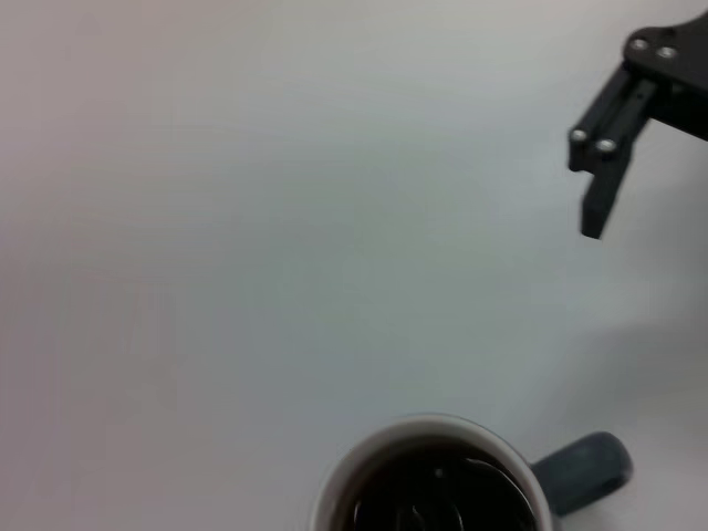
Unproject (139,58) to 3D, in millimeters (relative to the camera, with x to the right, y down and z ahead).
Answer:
(-144, -147, 474)

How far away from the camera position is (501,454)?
22.2 centimetres

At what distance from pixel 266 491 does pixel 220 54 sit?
28.9 cm

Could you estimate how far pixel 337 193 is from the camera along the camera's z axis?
38.5 cm

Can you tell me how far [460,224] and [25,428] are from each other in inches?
10.10

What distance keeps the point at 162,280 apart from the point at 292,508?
151 millimetres

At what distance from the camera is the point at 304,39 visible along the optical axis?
44.6cm

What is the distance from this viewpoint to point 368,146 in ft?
1.294

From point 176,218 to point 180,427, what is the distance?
127mm

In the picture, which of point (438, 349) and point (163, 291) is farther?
point (163, 291)

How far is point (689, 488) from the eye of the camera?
10.98 inches

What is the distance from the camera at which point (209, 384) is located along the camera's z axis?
351 mm

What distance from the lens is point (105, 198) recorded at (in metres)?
0.423

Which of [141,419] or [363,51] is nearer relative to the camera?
[141,419]

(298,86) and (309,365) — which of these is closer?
(309,365)

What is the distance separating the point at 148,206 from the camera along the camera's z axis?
41.3cm

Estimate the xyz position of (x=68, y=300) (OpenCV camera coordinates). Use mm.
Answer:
(-162, 19, 395)

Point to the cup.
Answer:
(437, 487)
